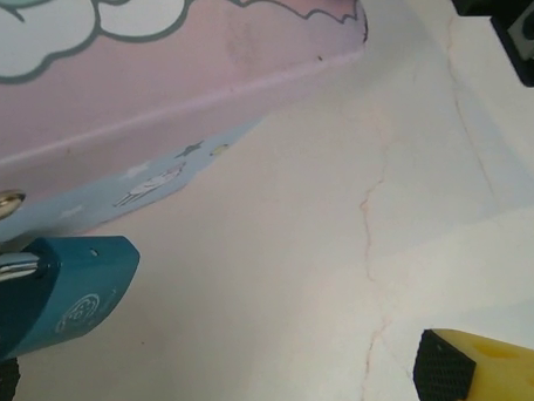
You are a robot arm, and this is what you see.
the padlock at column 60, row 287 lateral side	left
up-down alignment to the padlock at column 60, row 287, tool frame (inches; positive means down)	-0.7
